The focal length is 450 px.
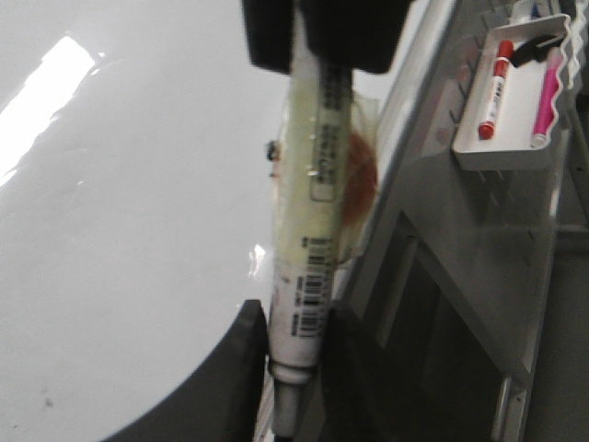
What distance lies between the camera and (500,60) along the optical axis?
48.5 cm

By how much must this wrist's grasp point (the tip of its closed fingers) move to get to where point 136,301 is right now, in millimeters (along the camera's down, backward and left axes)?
(13, -95, 73)

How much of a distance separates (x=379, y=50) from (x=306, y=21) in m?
0.016

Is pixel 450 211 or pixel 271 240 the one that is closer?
pixel 271 240

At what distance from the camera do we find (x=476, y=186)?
1.550 feet

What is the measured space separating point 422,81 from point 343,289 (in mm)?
158

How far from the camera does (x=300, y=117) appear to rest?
0.313ft

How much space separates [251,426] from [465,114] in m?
0.440

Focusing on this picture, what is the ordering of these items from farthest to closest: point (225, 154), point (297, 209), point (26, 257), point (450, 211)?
1. point (450, 211)
2. point (225, 154)
3. point (26, 257)
4. point (297, 209)

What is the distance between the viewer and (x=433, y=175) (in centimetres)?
39.8

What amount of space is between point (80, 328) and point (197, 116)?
4.94 inches

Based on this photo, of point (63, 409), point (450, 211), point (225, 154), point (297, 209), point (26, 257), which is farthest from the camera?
point (450, 211)

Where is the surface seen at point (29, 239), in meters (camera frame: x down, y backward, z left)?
(0.017, -0.212, 0.123)

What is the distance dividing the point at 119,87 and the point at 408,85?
180 mm

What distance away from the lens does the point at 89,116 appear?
0.804 ft

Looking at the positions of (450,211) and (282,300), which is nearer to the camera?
(282,300)

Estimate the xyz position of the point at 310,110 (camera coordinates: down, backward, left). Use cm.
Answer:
(-1.9, -9.5, -0.3)

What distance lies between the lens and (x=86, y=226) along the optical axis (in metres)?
0.220

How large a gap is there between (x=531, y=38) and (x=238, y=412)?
0.531 m

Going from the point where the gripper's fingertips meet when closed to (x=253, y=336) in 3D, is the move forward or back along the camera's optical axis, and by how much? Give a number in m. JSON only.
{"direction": "back", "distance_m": 0.025}

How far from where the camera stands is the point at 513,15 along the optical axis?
0.544 metres

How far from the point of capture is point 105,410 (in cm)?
19.2

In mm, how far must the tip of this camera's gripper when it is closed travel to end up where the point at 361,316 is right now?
144

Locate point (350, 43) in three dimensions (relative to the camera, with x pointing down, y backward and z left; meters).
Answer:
(-0.032, -0.092, -0.011)

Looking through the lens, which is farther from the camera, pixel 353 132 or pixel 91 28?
pixel 91 28

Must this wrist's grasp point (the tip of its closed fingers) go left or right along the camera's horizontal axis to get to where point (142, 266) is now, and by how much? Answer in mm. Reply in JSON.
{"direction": "left", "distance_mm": 73}

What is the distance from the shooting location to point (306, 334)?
101 millimetres
